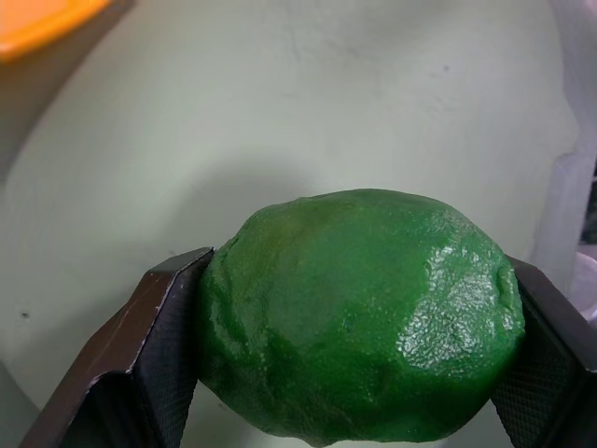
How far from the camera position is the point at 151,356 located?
0.062 metres

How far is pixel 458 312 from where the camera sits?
63mm

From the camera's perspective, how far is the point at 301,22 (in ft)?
0.505

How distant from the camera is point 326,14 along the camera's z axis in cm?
16.0

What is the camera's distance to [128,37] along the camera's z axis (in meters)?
0.128

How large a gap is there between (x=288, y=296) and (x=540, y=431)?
0.168 ft

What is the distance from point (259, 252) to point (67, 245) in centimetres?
6.7

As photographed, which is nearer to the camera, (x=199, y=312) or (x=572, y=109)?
(x=199, y=312)

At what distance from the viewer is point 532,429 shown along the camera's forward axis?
2.63 inches

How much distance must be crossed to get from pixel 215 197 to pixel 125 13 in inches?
3.03

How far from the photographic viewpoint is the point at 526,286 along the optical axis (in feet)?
0.241

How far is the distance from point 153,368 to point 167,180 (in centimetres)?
7.0

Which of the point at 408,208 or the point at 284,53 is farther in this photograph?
the point at 284,53

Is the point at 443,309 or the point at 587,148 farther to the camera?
the point at 587,148

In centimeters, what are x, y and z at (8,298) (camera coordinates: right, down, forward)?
(-7.8, 1.9, 9.8)

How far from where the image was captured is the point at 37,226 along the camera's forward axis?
10.4 centimetres

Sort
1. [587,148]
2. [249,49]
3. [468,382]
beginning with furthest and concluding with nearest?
1. [587,148]
2. [249,49]
3. [468,382]

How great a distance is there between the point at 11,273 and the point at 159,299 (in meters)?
0.062

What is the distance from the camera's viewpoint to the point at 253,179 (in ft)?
0.411

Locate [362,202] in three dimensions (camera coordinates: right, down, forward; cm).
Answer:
(1.3, -0.5, 7.3)

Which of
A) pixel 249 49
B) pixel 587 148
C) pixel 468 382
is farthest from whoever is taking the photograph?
pixel 587 148

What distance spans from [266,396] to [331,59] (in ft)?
0.441

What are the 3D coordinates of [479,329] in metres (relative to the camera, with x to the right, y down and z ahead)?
(0.031, 0.018, 0.063)
